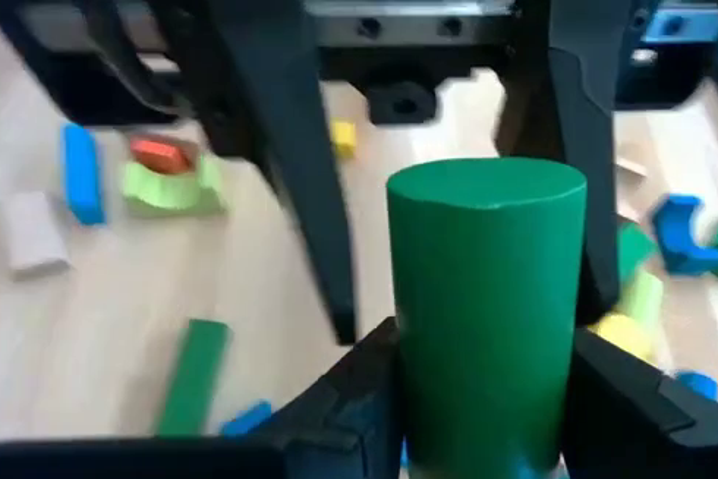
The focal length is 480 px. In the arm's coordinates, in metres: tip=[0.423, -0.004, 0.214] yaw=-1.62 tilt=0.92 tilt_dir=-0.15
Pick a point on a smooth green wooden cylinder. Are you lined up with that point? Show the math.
Smooth green wooden cylinder: at (485, 330)
Going straight down, the gripper lands at: (467, 341)
Gap right in the picture ≈ -0.005 m (measured in the arm's xy plane; from this camera angle, the point appears right of the landing spot)
Gap up in the picture ≈ -0.012 m (measured in the arm's xy plane; from this camera angle, the point appears above the landing spot)
Picture right, in the arm's axes = (cos(yaw), sin(yaw)) = (cos(-1.62), sin(-1.62)) = (-0.049, -0.999)
Picture up, in the arm's axes = (-sin(yaw), cos(yaw)) = (0.999, -0.049)
Move = gap right × picture right + gap up × picture up = -0.005 × (-0.049, -0.999) + (-0.012) × (0.999, -0.049) = (-0.012, 0.006) m
New position = tip + move = (0.423, -0.004) + (-0.012, 0.006) = (0.411, 0.002) m
Length of the move = √((-0.012)² + 0.006²) = 0.013 m
Lined up (within 0.02 m)? 0.013 < 0.02, so yes
